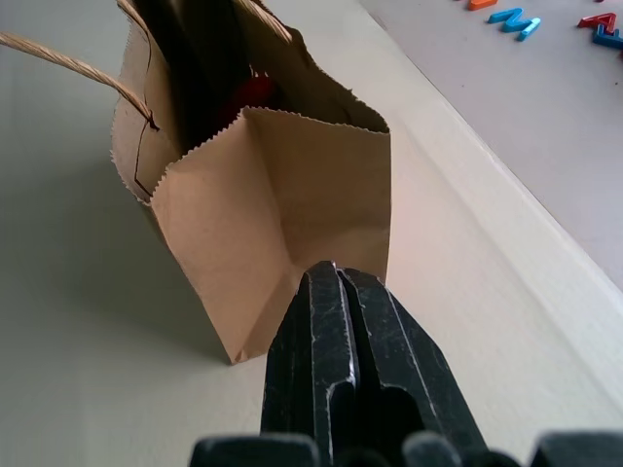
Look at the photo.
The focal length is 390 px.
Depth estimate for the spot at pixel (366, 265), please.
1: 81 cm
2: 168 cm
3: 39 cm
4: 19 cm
4
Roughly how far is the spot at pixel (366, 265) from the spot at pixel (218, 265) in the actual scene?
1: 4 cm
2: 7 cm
2
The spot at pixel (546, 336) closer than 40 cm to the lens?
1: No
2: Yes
2
